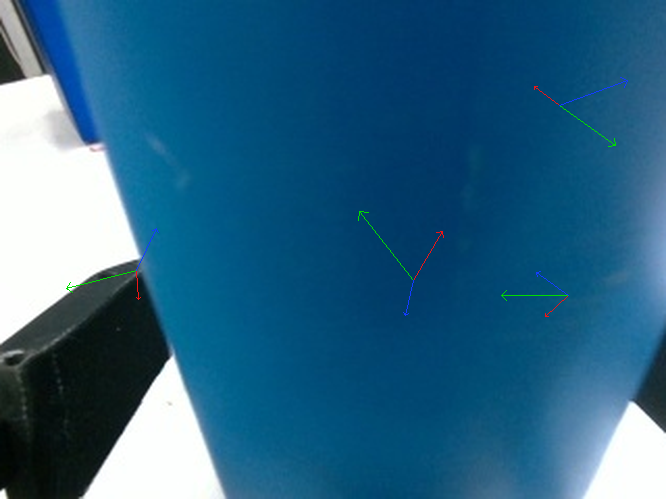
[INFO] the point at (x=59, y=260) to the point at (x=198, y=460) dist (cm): 13.6
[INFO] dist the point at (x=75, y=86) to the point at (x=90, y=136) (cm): 3.5
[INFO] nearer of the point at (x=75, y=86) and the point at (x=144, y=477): point at (x=144, y=477)
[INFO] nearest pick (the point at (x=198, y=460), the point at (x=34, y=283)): point at (x=198, y=460)
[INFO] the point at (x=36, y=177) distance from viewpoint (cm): 28.9
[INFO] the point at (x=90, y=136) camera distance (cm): 32.4
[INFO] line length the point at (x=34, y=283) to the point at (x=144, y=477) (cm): 12.0
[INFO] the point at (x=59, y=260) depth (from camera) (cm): 21.8
